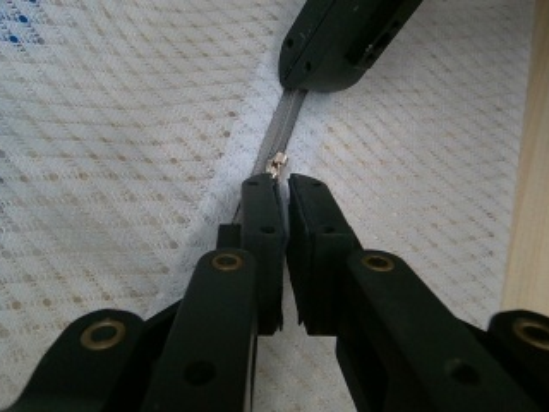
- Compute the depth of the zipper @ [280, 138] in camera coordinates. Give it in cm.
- I'd estimate 12.3 centimetres.
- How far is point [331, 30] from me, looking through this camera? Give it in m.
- Looks like 0.105 metres.
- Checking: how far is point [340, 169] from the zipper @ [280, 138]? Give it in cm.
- About 2.3 centimetres apart.
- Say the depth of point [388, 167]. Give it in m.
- Roughly 0.131 metres.
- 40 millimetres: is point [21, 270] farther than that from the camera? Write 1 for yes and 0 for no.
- 1
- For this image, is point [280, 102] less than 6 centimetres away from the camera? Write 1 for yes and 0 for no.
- 0
